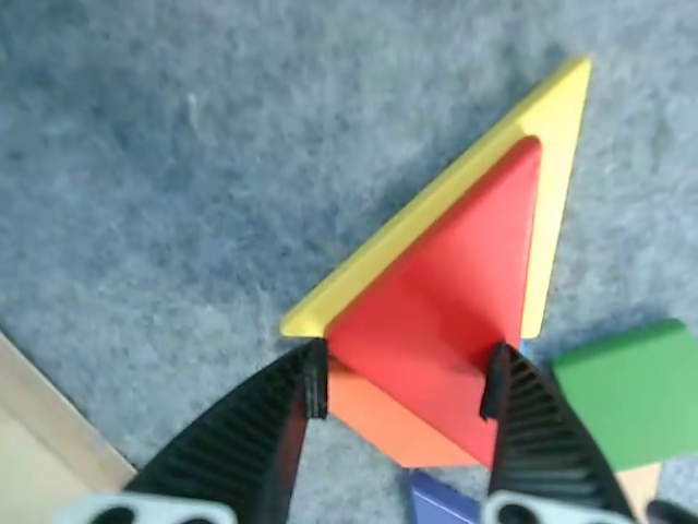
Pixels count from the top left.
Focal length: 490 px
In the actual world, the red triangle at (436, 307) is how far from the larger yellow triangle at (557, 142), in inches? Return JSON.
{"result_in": 2}
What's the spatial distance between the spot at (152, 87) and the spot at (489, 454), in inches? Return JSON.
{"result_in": 5}
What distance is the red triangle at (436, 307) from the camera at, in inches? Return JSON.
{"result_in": 5}
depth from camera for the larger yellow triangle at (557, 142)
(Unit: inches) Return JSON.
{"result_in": 4}
